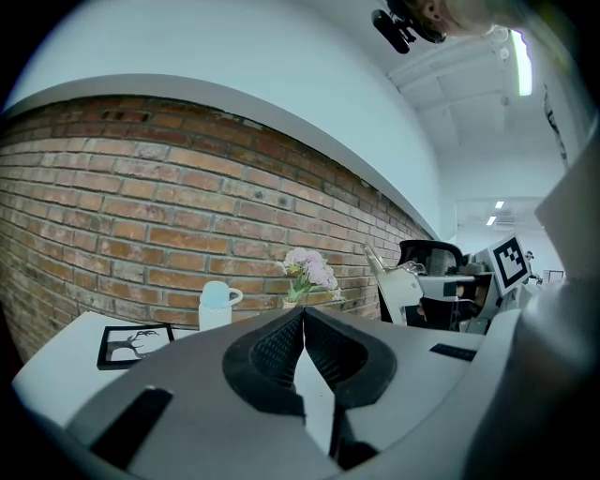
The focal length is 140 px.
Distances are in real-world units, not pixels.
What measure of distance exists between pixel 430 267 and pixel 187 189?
0.824 meters

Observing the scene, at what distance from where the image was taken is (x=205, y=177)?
1.128 ft

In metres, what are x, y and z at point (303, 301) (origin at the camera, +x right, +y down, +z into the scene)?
(0.010, 0.246, 0.530)

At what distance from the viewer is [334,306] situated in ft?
2.033

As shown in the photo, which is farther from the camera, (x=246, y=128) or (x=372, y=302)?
(x=372, y=302)

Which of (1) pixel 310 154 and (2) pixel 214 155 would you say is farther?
(1) pixel 310 154

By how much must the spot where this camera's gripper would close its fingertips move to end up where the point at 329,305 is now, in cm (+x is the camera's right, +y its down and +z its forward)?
(12.3, 24.9, 49.4)

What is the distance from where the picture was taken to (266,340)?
60 millimetres

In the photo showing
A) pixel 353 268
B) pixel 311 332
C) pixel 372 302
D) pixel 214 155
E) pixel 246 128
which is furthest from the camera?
pixel 372 302

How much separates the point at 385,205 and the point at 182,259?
1.052 meters

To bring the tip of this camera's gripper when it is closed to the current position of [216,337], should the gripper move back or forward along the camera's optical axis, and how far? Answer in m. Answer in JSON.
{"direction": "back", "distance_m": 0.053}

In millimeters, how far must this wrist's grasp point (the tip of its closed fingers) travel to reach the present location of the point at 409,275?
151

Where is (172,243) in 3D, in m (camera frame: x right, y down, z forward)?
(-0.346, 0.012, 0.308)

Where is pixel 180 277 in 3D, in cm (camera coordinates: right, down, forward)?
(-33.5, 10.9, 31.8)

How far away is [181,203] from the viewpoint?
0.315m

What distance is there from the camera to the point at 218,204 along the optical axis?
369mm

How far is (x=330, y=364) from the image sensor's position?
2.68 inches

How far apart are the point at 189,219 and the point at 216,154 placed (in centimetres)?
20.9

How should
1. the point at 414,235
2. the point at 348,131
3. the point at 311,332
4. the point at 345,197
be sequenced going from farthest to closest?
the point at 414,235 > the point at 345,197 > the point at 348,131 > the point at 311,332

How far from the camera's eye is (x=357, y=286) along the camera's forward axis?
0.706m

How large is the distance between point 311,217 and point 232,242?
0.972ft

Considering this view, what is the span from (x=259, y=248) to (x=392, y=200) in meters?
0.826

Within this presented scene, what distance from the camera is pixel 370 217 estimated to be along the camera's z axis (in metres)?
0.741

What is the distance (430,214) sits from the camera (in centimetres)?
104.8

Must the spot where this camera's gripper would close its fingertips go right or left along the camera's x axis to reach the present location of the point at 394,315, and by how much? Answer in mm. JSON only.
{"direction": "right", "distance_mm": 141}

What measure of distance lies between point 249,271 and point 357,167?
0.583 meters
